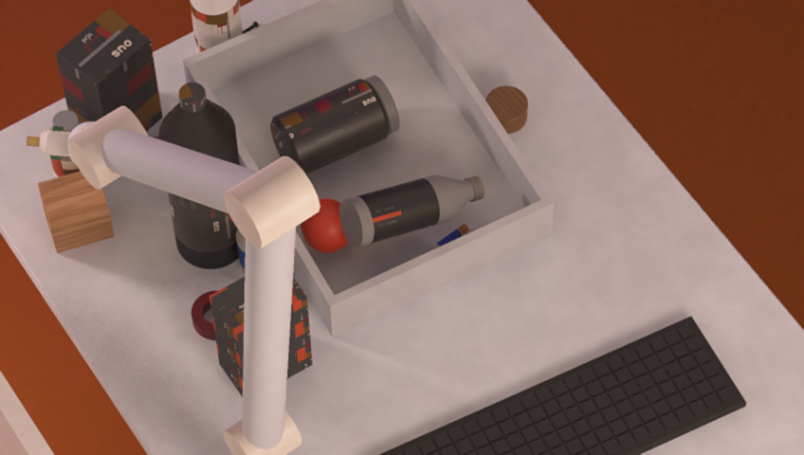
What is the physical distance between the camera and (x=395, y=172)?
3.176m

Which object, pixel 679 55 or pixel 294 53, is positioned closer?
pixel 294 53

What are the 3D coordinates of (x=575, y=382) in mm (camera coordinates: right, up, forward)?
(203, -181, 3003)

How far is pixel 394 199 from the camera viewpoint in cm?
304.1

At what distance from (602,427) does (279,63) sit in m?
0.654

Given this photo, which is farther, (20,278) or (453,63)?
(20,278)

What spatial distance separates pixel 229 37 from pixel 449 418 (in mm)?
580

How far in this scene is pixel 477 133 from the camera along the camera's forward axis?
3.193 metres

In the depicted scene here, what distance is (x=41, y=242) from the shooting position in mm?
3131

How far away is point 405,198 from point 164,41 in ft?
3.842

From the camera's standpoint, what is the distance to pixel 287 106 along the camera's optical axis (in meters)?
3.229

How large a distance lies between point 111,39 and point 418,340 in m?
0.516

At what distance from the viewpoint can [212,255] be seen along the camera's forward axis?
3081 millimetres

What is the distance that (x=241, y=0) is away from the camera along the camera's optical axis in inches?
163.82

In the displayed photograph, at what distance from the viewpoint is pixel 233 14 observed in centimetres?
319.1

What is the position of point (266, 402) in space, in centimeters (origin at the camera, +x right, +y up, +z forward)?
(-13.9, -18.0, 263.8)

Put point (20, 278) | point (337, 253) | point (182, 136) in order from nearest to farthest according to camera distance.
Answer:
point (182, 136) → point (337, 253) → point (20, 278)
